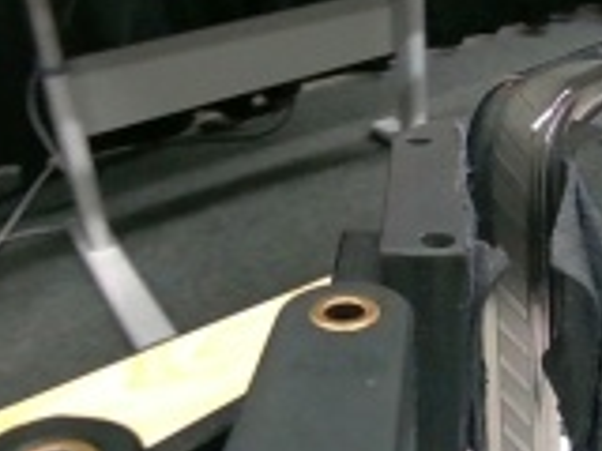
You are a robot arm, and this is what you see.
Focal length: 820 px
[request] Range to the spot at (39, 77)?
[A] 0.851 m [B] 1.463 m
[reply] B
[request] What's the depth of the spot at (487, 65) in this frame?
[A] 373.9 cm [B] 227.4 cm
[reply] B
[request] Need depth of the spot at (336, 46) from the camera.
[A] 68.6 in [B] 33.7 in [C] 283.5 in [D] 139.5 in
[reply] A
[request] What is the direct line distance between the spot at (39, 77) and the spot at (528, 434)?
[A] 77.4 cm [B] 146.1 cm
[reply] B
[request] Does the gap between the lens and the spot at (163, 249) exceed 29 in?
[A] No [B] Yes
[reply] B
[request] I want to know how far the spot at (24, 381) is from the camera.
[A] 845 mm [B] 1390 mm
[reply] B
